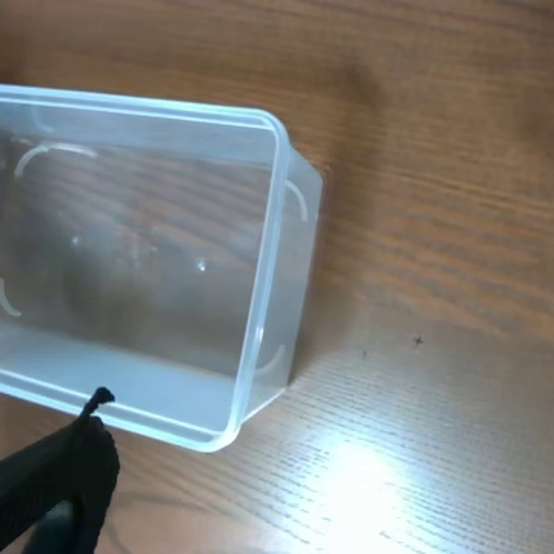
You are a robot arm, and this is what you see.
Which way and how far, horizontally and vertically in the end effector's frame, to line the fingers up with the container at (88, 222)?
left by 8.5 inches, down by 2.3 inches
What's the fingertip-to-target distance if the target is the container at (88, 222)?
15.3 inches
